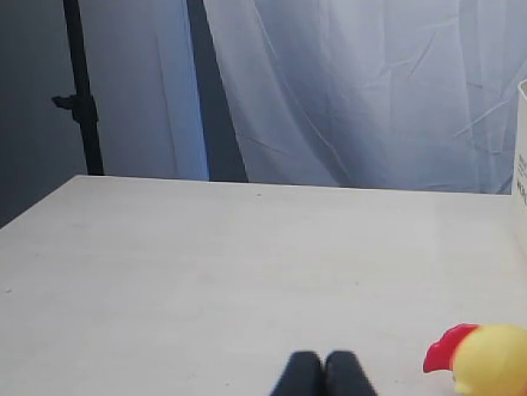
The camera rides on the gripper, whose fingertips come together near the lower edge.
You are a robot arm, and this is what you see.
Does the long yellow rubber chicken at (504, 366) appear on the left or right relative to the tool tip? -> Right for the long yellow rubber chicken at (504, 366).
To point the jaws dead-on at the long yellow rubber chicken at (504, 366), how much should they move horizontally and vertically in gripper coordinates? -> It's 108 mm to the right and 124 mm down.
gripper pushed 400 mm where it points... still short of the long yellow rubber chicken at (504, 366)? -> No
